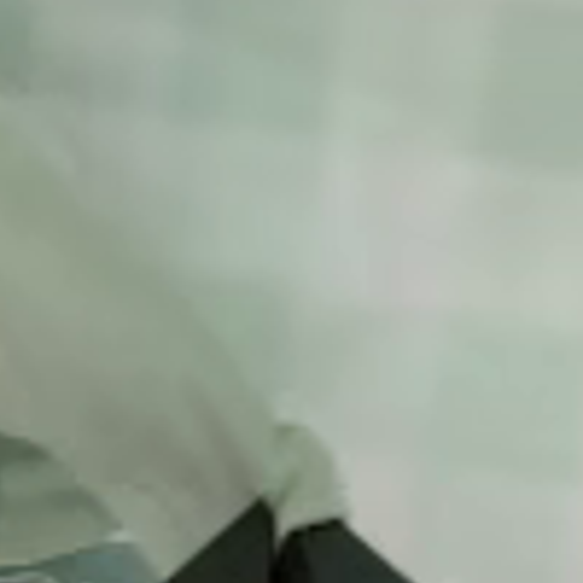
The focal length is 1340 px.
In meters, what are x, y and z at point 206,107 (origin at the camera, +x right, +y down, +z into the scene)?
(-0.022, -0.048, 0.345)

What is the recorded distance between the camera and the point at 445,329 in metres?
0.346

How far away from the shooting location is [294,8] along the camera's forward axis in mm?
336

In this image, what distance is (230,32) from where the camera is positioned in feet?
1.115

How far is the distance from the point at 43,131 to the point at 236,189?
5.4 centimetres

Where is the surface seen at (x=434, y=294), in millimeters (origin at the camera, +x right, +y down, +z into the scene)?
(37, 1, 344)

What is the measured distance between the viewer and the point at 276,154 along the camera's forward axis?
1.129 ft

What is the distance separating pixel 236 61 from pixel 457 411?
107 millimetres

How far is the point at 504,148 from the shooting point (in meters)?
0.333

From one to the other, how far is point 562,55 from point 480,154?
31 mm

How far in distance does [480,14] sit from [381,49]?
26 mm

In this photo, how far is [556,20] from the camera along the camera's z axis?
1.065 feet

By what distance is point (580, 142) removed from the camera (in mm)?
329

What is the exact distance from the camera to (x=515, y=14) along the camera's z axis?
0.326 meters

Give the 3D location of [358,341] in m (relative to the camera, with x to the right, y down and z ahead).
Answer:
(0.018, 0.013, 0.351)

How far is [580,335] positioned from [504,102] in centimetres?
6.2

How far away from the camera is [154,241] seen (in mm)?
356

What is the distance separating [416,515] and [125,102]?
0.441 ft
